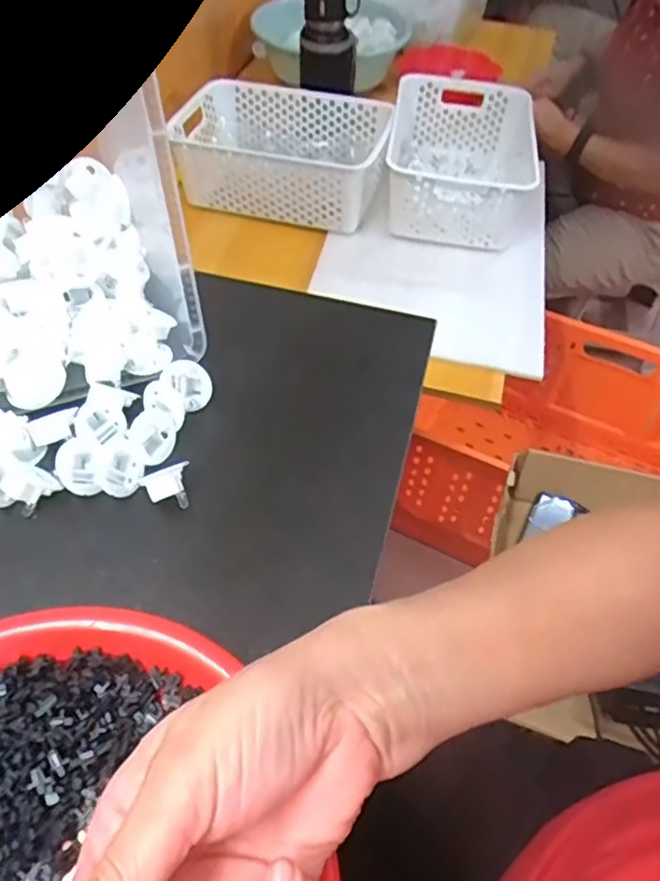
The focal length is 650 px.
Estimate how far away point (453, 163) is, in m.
0.962
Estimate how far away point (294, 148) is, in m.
0.955
